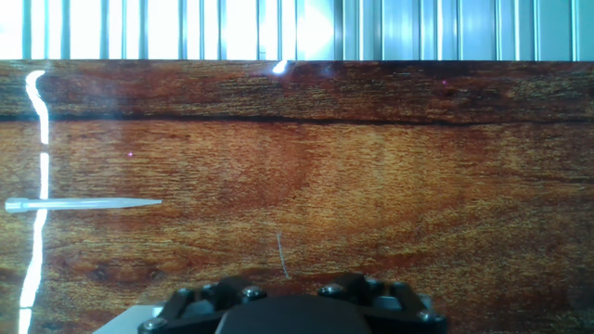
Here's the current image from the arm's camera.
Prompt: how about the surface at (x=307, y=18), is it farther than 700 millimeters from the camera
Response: No.

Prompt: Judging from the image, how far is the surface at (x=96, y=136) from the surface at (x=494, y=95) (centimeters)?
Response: 40.5 centimeters.

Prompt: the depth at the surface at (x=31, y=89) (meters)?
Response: 0.428 meters.

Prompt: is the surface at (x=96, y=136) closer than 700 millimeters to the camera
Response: Yes.

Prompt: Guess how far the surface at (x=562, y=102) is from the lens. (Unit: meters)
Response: 0.426 meters.

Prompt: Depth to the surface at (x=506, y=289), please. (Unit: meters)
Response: 0.422 meters.

